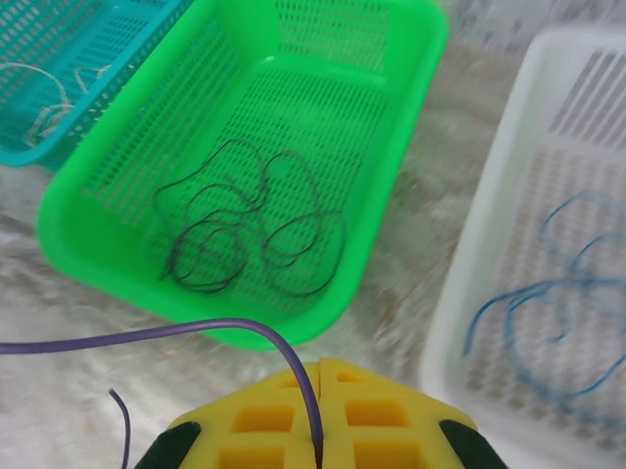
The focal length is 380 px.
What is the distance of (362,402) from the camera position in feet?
0.235

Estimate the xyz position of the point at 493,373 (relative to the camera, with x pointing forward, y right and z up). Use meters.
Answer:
(0.299, 0.141, -0.110)

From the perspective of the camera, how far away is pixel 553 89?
346 millimetres

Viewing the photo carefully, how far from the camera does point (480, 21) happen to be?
463 mm

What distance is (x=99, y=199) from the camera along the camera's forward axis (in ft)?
1.104

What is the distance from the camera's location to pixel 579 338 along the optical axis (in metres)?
0.303

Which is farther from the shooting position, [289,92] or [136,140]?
[289,92]

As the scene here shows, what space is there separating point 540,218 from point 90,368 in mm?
432

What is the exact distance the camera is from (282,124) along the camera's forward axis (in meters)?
0.433

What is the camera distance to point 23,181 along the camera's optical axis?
44.4 cm

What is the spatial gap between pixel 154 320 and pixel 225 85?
279 millimetres

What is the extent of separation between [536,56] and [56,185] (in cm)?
40.8

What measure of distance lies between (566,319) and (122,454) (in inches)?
14.89

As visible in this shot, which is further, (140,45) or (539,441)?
(140,45)

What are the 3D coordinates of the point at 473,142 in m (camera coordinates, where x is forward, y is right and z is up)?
(0.405, 0.170, 0.099)

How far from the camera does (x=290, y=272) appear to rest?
355 mm

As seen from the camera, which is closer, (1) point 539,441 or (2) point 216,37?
(1) point 539,441

